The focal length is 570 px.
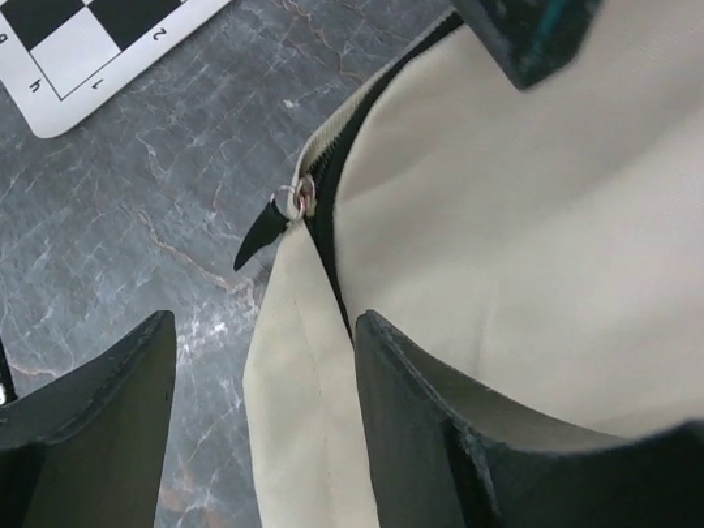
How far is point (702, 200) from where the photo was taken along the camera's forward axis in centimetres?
17.7

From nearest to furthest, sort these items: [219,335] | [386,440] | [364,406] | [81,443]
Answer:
[81,443]
[386,440]
[364,406]
[219,335]

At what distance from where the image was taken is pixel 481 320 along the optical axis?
19.2 cm

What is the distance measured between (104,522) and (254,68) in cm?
20.8

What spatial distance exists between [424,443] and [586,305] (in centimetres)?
12.0

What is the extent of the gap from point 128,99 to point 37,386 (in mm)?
135

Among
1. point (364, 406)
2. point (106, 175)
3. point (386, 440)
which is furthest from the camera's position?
point (106, 175)

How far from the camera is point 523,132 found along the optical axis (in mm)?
169

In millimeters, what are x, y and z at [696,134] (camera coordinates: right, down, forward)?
(96, -36, 172)

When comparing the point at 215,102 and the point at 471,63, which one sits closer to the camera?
the point at 471,63

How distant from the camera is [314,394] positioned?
0.197 m

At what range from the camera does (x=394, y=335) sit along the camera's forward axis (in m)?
0.124

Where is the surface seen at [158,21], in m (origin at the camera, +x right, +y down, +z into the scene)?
(-0.091, -0.115, 0.254)

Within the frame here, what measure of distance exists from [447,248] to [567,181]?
0.132 ft

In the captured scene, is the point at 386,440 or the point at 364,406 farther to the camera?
the point at 364,406

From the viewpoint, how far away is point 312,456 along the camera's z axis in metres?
0.196

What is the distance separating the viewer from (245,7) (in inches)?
9.95

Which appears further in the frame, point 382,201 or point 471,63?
point 382,201

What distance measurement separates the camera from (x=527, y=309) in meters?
0.190

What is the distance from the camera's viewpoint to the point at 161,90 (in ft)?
0.813

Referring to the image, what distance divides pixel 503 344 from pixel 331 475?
0.236 feet

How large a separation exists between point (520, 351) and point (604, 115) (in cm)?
7.5

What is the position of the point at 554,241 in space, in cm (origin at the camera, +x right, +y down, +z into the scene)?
(6.2, -0.7, 18.6)
